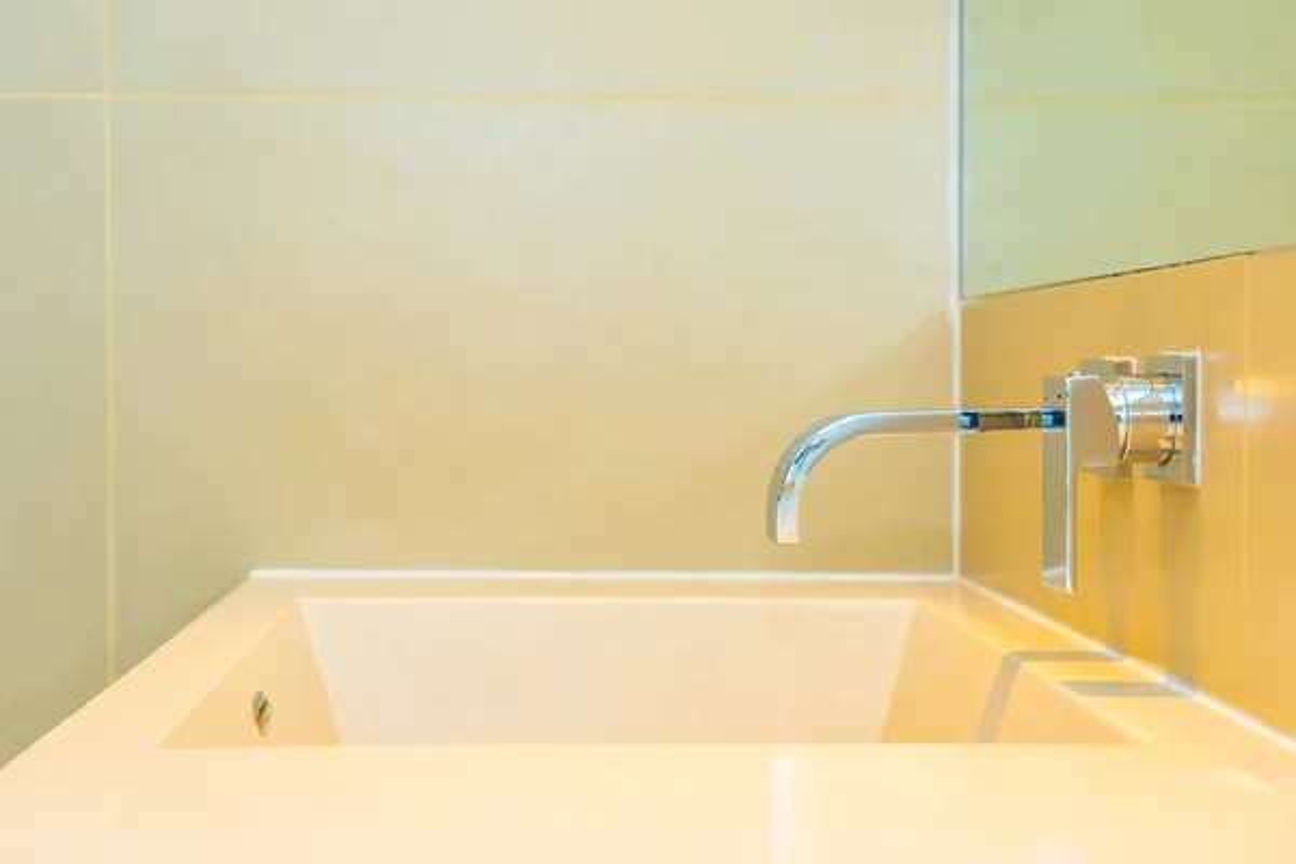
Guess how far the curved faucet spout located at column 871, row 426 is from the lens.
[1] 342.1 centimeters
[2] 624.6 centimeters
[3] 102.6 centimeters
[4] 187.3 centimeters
3

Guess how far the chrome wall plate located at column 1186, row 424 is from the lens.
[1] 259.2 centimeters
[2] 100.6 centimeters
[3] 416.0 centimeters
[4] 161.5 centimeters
2

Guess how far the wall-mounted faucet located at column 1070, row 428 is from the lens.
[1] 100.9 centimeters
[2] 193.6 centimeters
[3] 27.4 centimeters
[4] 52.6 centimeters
1

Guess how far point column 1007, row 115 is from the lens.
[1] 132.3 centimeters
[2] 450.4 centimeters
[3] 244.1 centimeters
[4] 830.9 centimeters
1

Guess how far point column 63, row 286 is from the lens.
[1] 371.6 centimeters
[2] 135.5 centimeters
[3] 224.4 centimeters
2

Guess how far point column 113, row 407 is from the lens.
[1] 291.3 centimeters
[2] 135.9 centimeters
2

